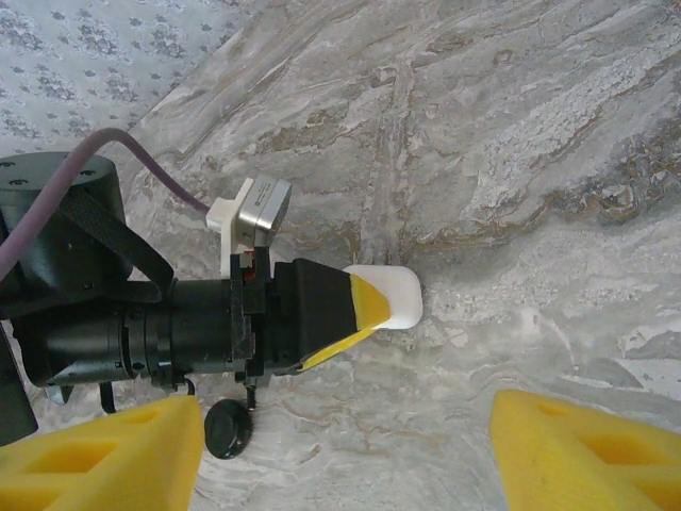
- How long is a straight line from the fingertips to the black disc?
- 29.9 centimetres
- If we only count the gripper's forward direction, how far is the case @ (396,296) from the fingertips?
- 17.4 centimetres
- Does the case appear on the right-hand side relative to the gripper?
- yep
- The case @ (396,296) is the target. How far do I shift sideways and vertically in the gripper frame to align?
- 3.5 centimetres right, 7.7 centimetres down
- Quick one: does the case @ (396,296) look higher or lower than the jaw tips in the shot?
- higher
